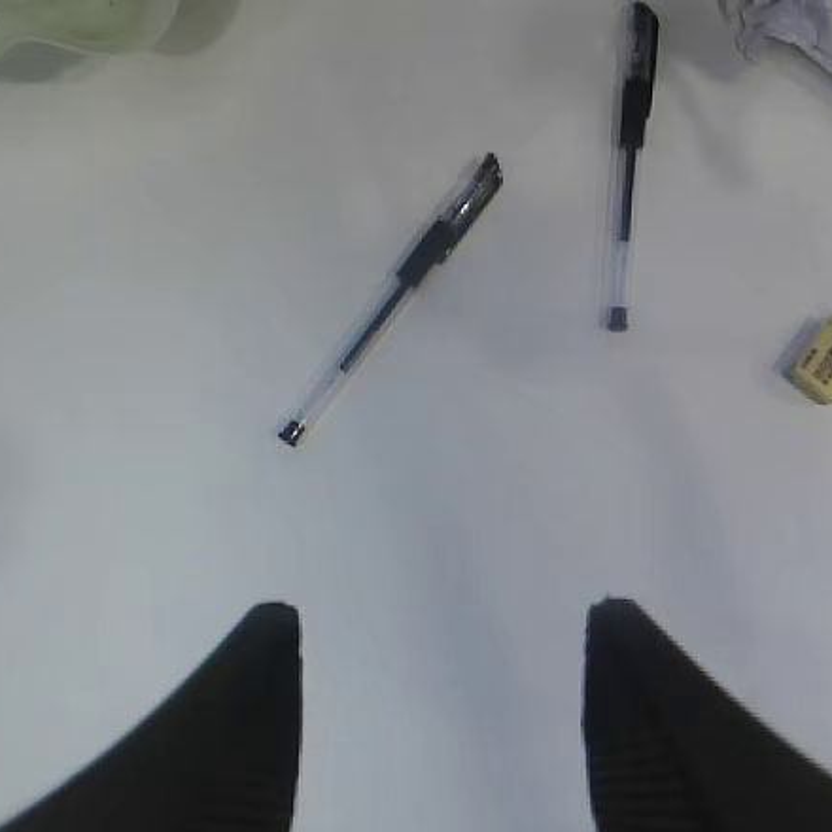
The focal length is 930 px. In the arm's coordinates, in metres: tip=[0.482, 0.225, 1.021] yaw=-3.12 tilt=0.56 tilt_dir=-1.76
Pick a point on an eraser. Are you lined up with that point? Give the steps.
Eraser: at (829, 358)
Where the gripper would land: (355, 614)
Offset right in the image: about 0.197 m
Offset up in the image: about 0.108 m
Image right, in the arm's axes = (cos(yaw), sin(yaw)) = (cos(-3.12), sin(-3.12)) = (-1.000, -0.022)
Image up, in the arm's axes = (-sin(yaw), cos(yaw)) = (0.022, -1.000)
Move = offset right * image right + offset up * image up = 0.197 * (-1.000, -0.022) + 0.108 * (0.022, -1.000) = (-0.195, -0.112) m
Goal = tip + move = (0.482, 0.225) + (-0.195, -0.112) = (0.287, 0.113) m
Length of the move = sqrt((-0.195)^2 + (-0.112)^2) = 0.225 m
Lined up (within 0.02 m)? 0.225 >= 0.02, so no
